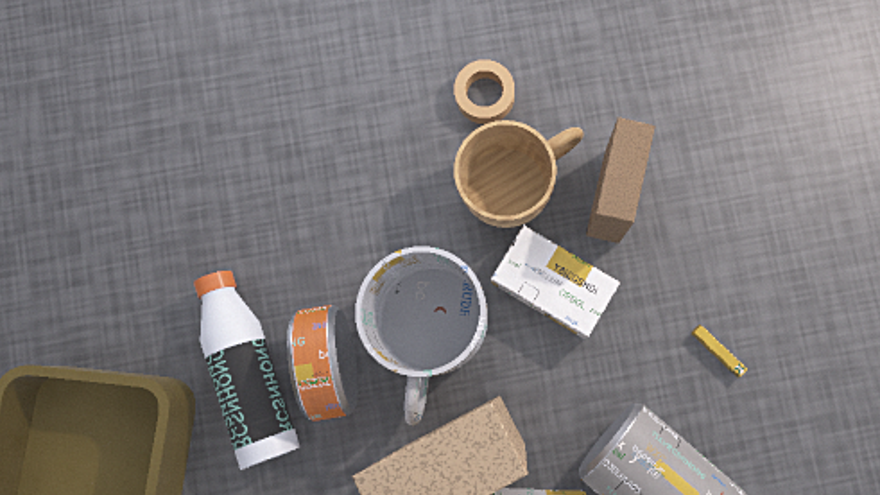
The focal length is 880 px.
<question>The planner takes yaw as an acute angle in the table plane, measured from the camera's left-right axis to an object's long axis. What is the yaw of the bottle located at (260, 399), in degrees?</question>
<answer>70</answer>
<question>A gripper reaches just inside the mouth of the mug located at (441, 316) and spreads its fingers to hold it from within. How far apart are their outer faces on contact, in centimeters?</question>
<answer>9</answer>
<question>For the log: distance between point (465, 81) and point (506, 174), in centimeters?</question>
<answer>9</answer>
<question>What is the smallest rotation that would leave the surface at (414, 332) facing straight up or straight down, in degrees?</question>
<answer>0</answer>
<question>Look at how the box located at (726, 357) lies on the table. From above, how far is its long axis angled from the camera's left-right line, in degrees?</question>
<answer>45</answer>
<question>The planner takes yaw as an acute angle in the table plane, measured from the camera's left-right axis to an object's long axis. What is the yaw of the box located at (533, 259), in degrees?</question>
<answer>32</answer>
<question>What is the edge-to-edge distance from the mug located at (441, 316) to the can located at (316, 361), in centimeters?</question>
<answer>2</answer>
